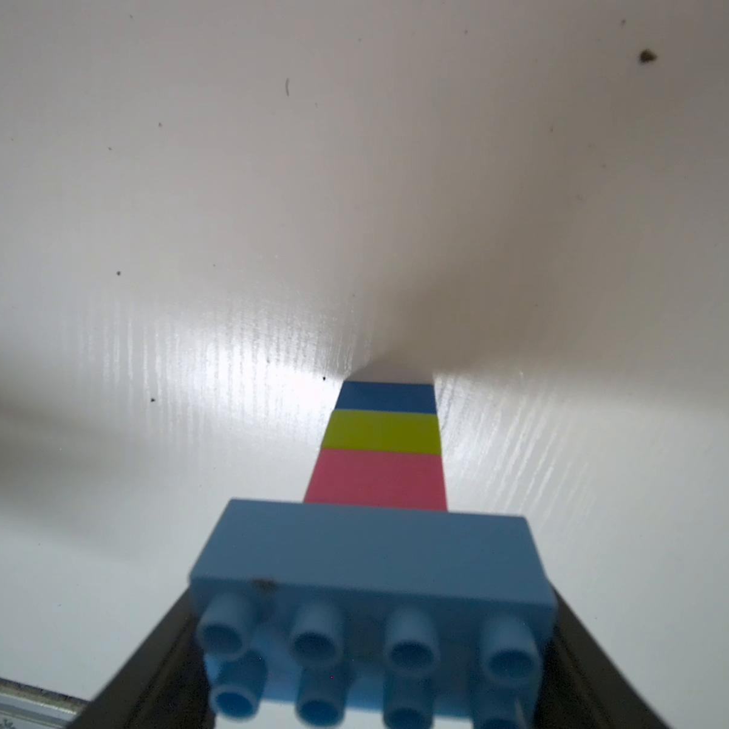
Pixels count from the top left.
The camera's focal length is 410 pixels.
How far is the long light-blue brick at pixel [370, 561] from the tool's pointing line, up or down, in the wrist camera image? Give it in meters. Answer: up 0.032
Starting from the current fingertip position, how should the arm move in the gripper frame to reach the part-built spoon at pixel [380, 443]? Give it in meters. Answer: right 0.005; up 0.022; forward 0.024
